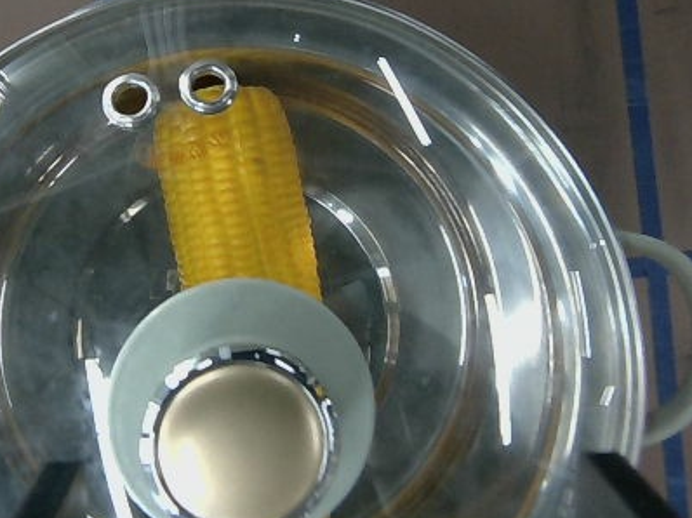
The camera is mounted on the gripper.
Would a finger opening of 0.051 metres be too small for the gold knob? Format: JSON
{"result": false}

To get the gold knob onto the yellow corn, is the required image direction down or up? Format: JSON
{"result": "up"}

Tell me whether the yellow corn has to head closer to the camera or farther from the camera to reach the gold knob. Format: JSON
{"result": "closer"}

